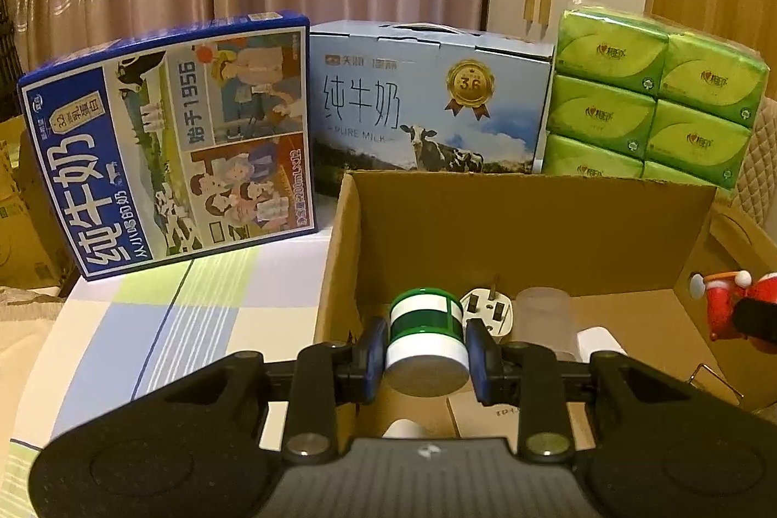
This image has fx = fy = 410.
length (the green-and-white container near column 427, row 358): 0.040 meters
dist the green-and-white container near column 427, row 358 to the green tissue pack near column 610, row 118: 0.425 meters
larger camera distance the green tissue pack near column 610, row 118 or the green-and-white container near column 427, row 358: The green tissue pack
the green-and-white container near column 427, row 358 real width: 0.025 meters
